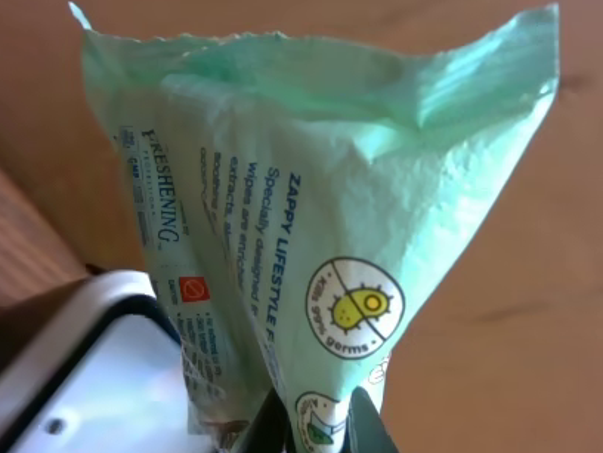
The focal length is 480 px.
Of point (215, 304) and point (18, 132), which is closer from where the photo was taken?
point (215, 304)

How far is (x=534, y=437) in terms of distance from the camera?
0.883 ft

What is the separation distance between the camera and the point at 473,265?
21.4cm

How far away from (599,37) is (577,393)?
18.0 cm

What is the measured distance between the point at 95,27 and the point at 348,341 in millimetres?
176

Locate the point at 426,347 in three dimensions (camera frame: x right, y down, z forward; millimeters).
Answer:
(65, 63, 246)

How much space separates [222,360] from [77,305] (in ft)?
0.199

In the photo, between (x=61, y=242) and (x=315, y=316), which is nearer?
(x=315, y=316)

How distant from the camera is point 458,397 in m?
0.263

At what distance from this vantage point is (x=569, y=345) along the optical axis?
22.8 cm

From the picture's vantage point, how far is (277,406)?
8.2 cm

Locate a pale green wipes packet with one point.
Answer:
(309, 197)

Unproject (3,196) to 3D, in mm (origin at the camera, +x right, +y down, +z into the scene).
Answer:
(-132, -13, 217)

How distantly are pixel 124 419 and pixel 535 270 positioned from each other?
0.175m

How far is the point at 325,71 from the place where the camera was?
0.246ft

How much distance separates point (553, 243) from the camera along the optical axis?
0.200 meters

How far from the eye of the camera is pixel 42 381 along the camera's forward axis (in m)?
0.125

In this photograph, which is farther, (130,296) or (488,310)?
(488,310)

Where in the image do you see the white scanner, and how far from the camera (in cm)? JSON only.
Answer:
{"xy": [71, 382], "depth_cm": 13.2}
